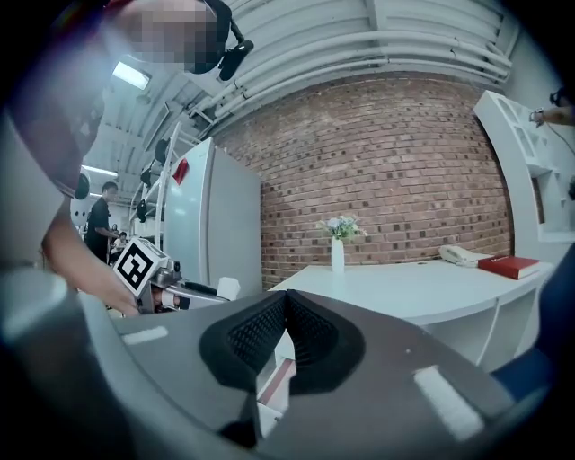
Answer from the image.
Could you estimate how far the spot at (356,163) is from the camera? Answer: Roughly 86.2 cm
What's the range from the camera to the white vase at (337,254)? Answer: Roughly 71.8 cm
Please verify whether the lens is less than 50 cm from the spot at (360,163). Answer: Nope
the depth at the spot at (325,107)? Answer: Roughly 97.2 cm
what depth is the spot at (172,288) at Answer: Roughly 15.5 cm
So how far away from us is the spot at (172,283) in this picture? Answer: Roughly 16.8 cm
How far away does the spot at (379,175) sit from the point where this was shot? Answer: Roughly 79.0 cm
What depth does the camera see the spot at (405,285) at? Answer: Roughly 39.4 cm
